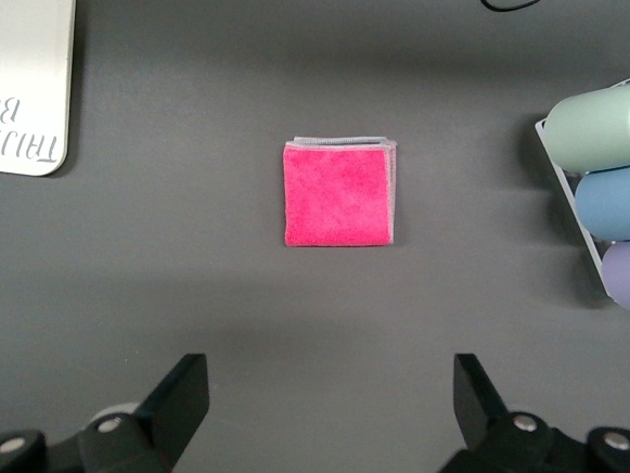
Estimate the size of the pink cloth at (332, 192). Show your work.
Actual size ≈ 12.2 cm
Endpoints: (284, 192), (395, 192)
Size in the image = 395 - 284 = 111 px
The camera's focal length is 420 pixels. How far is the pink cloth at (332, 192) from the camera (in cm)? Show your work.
Distance from the camera = focal length · actual size / size in the image = 420 · 12.2 / 111 = 46.2 cm
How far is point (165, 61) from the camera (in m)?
0.47
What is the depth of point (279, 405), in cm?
50.2
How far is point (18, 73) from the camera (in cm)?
47.4
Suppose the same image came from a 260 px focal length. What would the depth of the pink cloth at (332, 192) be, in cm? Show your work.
Distance from the camera = focal length · actual size / size in the image = 260 · 12.2 / 111 = 28.6 cm
